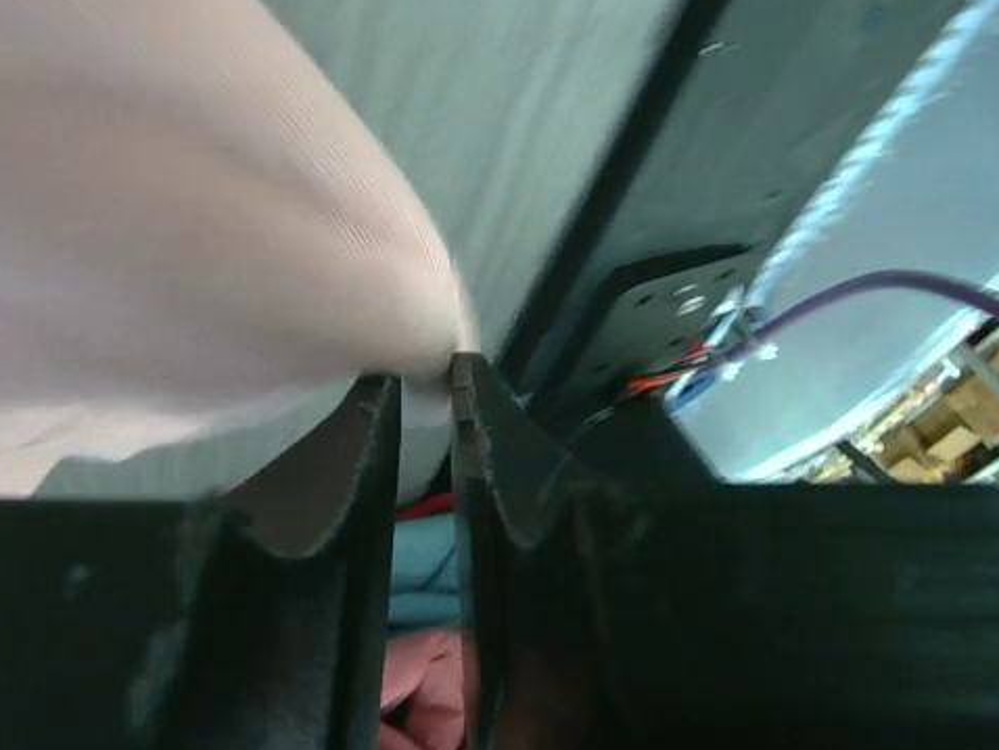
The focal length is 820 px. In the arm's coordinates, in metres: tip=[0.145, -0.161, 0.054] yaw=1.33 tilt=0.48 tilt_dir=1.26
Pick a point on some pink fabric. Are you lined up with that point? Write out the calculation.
Pink fabric: pixel (421, 675)
Where the gripper would land: (420, 346)
Gap right in the image: about -0.011 m
Gap up in the image: about -0.192 m
Image right, in the arm's axes = (cos(yaw), sin(yaw)) = (cos(1.33), sin(1.33)) = (0.238, 0.971)
Image up, in the arm's axes = (-sin(yaw), cos(yaw)) = (-0.971, 0.238)
Move = gap right * image right + gap up * image up = -0.011 * (0.238, 0.971) + (-0.192) * (-0.971, 0.238) = (0.184, -0.056) m
Goal = tip + move = (0.145, -0.161) + (0.184, -0.056) = (0.329, -0.217) m
Length of the move = sqrt(0.184^2 + (-0.056)^2) = 0.192 m
Lined up (within 0.02 m)? 0.192 >= 0.02, so no
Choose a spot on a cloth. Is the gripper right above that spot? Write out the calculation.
Cloth: pixel (427, 588)
Where the gripper would land: (420, 346)
Gap right in the image: about 0.007 m
Gap up in the image: about -0.208 m
Image right, in the arm's axes = (cos(yaw), sin(yaw)) = (cos(1.33), sin(1.33)) = (0.238, 0.971)
Image up, in the arm's axes = (-sin(yaw), cos(yaw)) = (-0.971, 0.238)
Move = gap right * image right + gap up * image up = 0.007 * (0.238, 0.971) + (-0.208) * (-0.971, 0.238) = (0.204, -0.043) m
Goal = tip + move = (0.145, -0.161) + (0.204, -0.043) = (0.349, -0.204) m
Length of the move = sqrt(0.204^2 + (-0.043)^2) = 0.208 m
Lined up (within 0.02 m)? 0.208 >= 0.02, so no
